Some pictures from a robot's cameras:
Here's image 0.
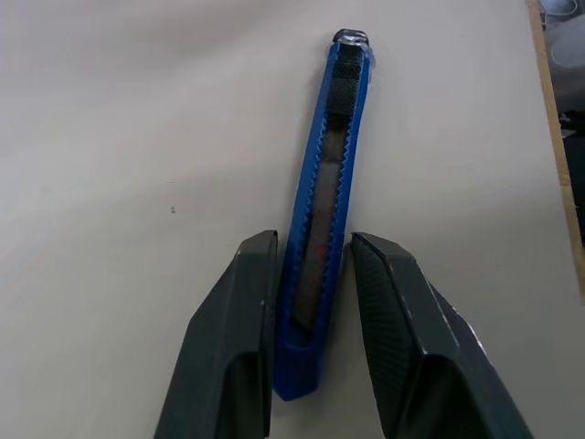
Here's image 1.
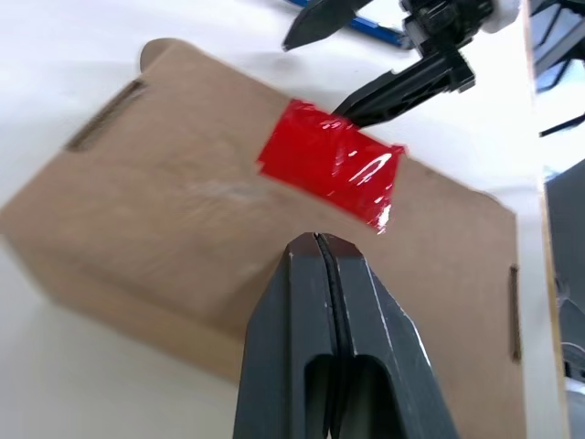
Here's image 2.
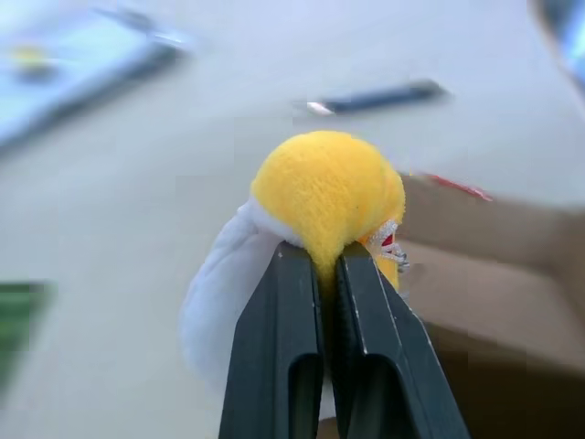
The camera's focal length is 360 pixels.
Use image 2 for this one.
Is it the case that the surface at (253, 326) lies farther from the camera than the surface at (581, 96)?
Nope.
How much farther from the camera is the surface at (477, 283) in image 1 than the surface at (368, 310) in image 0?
4.6 cm.
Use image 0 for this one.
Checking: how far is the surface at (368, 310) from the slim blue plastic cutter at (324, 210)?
2.8 cm.
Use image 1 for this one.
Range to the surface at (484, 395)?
10.5 cm.
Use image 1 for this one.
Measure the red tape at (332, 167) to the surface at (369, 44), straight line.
18.3 cm.
